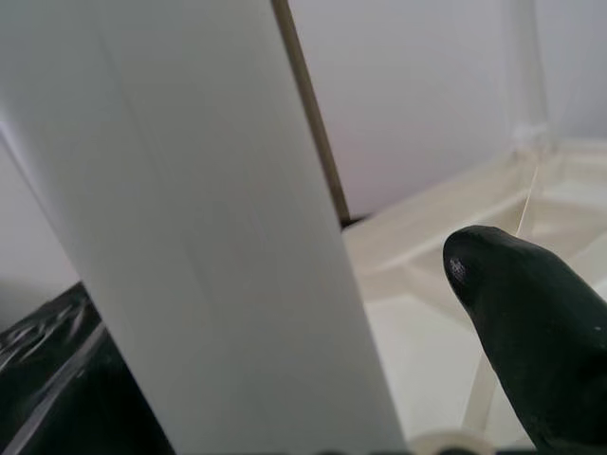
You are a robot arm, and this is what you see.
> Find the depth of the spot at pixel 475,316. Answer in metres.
~0.085 m
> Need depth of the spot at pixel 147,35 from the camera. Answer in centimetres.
~4.1 cm
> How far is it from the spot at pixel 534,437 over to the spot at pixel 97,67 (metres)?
~0.085 m
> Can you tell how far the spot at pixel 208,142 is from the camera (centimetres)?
~4.6 cm
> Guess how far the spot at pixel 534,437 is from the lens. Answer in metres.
~0.065 m
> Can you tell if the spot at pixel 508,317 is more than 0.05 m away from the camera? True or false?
True
